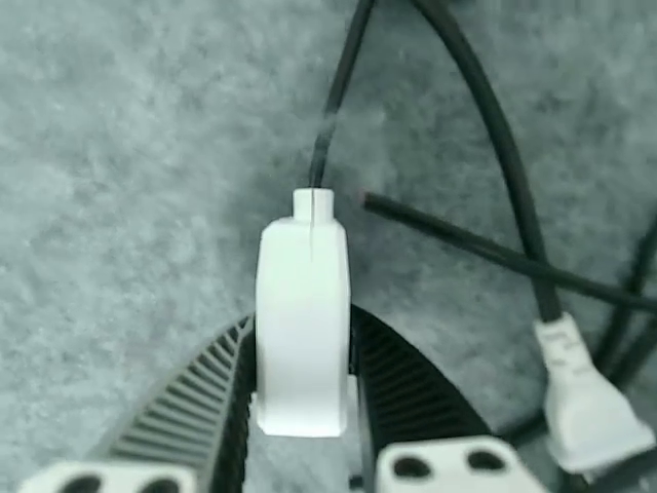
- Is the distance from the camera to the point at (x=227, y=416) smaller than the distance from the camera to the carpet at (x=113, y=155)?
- yes
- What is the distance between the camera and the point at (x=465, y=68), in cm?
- 11 cm
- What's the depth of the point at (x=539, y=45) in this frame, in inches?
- 4 in
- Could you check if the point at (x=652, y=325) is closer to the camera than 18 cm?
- yes
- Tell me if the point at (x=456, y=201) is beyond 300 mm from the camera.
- no
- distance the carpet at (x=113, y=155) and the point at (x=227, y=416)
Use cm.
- 8 cm
